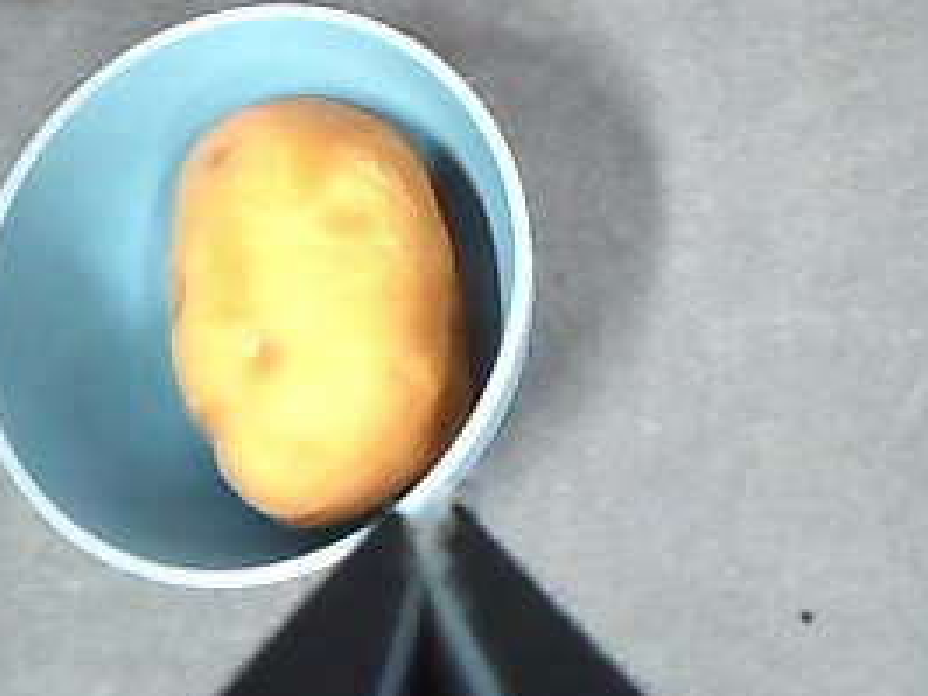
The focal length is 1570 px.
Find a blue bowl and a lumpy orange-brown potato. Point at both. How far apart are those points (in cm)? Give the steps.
Blue bowl: pixel (85, 421), depth ≈ 33.6 cm
Lumpy orange-brown potato: pixel (313, 260), depth ≈ 30.8 cm
Gap in the image plane ≈ 6.1 cm
Depth gap = 33.6 - 30.8 = 2.8 cm
Total distance = √(gap in the image plane² + depth gap²) = √(6.1² + 2.8²) = 6.7 cm
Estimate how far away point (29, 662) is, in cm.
36.4
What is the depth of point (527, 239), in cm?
30.0
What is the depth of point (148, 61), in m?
0.340
